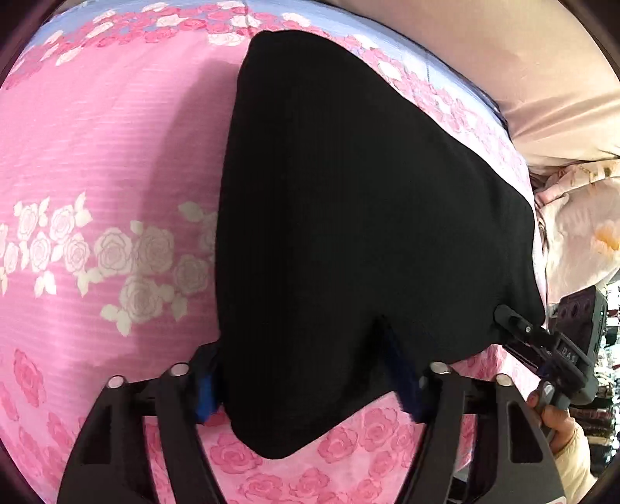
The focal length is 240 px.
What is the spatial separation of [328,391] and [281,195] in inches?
3.49

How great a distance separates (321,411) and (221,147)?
0.16 meters

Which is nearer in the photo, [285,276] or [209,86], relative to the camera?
[285,276]

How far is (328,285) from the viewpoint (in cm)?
10.1

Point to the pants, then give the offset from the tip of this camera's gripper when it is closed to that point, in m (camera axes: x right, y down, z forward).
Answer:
(348,216), offset (0.018, -0.055, -0.020)

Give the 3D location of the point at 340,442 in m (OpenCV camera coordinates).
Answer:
(0.020, 0.127, 0.130)

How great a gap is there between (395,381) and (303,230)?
0.07 metres

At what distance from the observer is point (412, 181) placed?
13.6cm

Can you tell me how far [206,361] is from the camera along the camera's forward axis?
0.276ft

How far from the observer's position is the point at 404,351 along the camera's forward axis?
0.09m

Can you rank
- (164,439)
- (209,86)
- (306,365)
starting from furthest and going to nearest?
(209,86)
(306,365)
(164,439)

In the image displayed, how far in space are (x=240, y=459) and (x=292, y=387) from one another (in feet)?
0.26

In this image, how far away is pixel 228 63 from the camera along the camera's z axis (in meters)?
0.14

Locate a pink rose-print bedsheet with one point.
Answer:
(97, 135)

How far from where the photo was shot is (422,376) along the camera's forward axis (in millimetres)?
71

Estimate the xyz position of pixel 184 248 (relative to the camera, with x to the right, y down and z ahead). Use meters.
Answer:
(-0.068, -0.006, 0.115)

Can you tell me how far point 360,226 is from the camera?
0.374 ft

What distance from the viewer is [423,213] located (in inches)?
5.55
